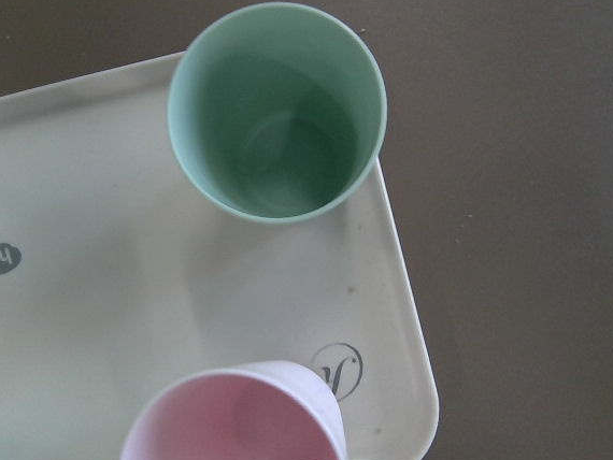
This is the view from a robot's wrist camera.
distance camera the spot at pixel (65, 411)
Give it in m. Number only. -> 0.247
How much distance lies between the spot at pixel (294, 425) and the spot at pixel (360, 69), point to point? Give it in m. Number only. -> 0.162
The spot at pixel (294, 425) is how far from the camera? Give it in m. Number only. -> 0.235
So which is further, the spot at pixel (0, 173) or the spot at pixel (360, 69)? -> spot at pixel (0, 173)
Please tell me the depth of the spot at pixel (433, 361) as seen from the camera. Give it in m. Number only. -> 0.242
I want to know how far the spot at pixel (44, 290) is from the camera. Give it in m. Number only. -> 0.252
The spot at pixel (44, 290) from the spot at pixel (122, 85), distance? Give it in m. Number only. -> 0.114
